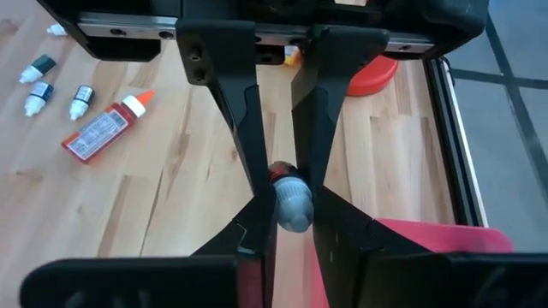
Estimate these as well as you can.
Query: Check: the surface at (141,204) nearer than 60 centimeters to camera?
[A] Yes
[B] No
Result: [A]
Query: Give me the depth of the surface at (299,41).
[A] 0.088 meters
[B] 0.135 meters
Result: [B]
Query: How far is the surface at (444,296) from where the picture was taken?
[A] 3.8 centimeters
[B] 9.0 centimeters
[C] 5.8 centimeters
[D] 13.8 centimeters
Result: [A]
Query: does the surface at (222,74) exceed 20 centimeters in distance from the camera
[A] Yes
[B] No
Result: [B]
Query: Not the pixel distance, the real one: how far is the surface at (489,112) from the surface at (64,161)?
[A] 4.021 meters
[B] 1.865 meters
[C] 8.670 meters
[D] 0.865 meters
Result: [B]
